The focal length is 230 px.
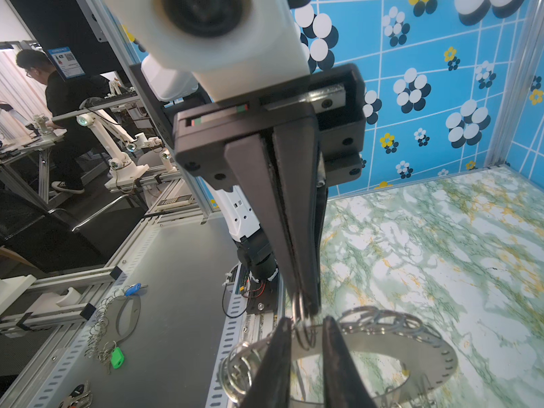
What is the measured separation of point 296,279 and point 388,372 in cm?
39.2

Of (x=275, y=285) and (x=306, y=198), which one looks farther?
(x=275, y=285)

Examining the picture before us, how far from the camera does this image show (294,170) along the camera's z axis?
105mm

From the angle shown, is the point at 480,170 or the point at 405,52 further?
the point at 480,170

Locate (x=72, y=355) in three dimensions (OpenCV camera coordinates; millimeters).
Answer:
(-440, 317, 599)

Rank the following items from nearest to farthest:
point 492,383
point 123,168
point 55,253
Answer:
point 492,383 < point 123,168 < point 55,253

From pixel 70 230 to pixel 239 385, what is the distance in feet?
5.78

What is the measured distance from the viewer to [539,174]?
53.9 centimetres

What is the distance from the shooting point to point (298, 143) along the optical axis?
106mm

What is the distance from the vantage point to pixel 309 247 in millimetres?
101

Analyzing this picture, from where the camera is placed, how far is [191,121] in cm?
13.1

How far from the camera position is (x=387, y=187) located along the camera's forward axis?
2.323ft

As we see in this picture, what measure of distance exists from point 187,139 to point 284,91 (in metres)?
0.06

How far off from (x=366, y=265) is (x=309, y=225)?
1.599ft

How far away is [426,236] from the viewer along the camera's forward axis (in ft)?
1.72

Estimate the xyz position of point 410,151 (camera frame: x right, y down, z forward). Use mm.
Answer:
(465, -163, 699)

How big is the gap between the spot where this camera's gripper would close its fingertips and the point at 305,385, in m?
0.39

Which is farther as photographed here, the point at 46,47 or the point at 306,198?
the point at 46,47

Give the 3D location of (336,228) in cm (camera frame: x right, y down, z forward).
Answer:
(19.2, 6.6, 63.9)

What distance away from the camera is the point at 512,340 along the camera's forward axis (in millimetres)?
328

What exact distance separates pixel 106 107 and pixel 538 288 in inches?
49.56

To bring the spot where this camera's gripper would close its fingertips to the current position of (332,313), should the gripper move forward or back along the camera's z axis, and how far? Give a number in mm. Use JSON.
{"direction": "forward", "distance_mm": 370}

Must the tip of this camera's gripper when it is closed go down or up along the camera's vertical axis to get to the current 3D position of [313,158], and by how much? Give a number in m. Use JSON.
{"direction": "up", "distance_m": 0.068}

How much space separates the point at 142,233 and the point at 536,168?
1.28 metres

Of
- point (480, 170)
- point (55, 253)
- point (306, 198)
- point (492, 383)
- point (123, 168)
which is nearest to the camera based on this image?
point (306, 198)

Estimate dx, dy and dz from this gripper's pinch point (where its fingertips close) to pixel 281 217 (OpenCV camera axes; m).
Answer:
(-0.008, -0.042, 0.011)

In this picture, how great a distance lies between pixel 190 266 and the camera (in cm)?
70.1
